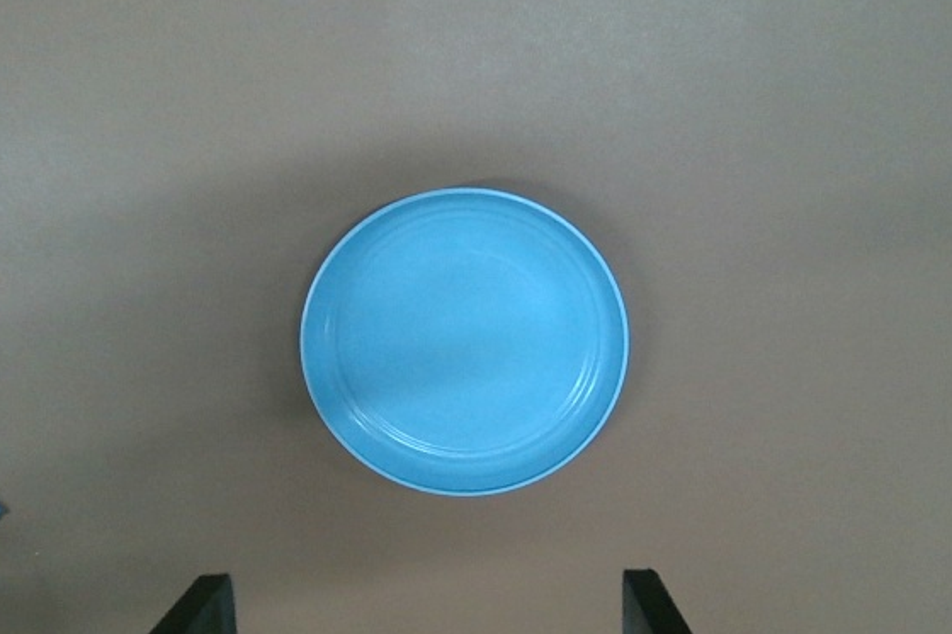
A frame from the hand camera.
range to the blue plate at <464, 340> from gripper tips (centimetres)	25.7
